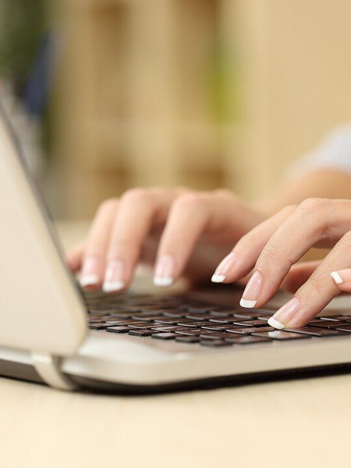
The laptop hinge lies at roughly 46 cm from the camera.
As the crow flies, the point at <316, 374> to the laptop hinge seen at <51, 371> is 12 cm.
The point at <282, 319> sits 51 cm from the camera.
In camera coordinates, the point at <316, 374> has a depth of 48 cm.
The distance of the point at <153, 351> from the point at <282, 319> is about 9 cm.
Seen from the camera, the point at <248, 363> lies at a depth of 46 cm.
